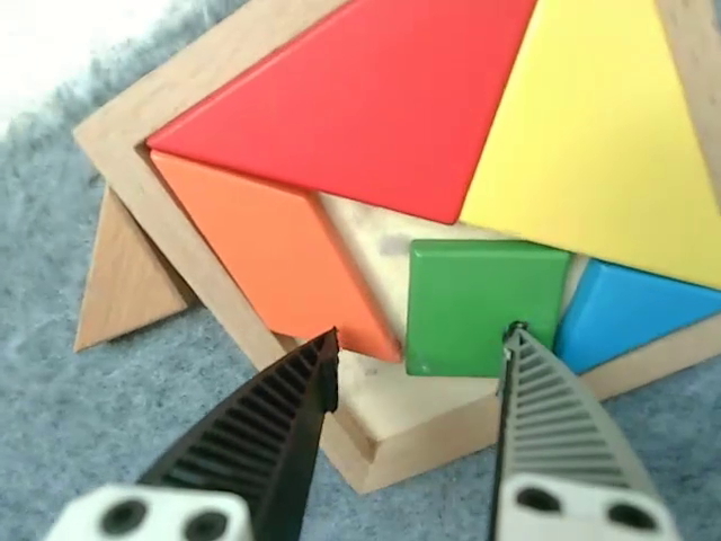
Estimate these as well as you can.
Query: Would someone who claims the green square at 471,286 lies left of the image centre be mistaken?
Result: Yes
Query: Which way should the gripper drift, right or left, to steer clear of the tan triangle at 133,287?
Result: Right
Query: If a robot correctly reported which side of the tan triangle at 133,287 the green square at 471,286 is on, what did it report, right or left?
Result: Right
